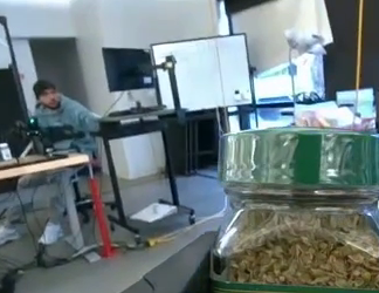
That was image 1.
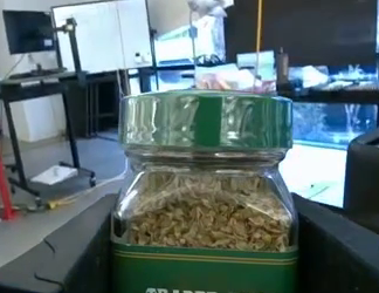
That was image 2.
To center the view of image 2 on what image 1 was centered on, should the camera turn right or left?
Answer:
left
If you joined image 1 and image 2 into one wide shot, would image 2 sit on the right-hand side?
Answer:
yes
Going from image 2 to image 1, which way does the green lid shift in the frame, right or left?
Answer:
right
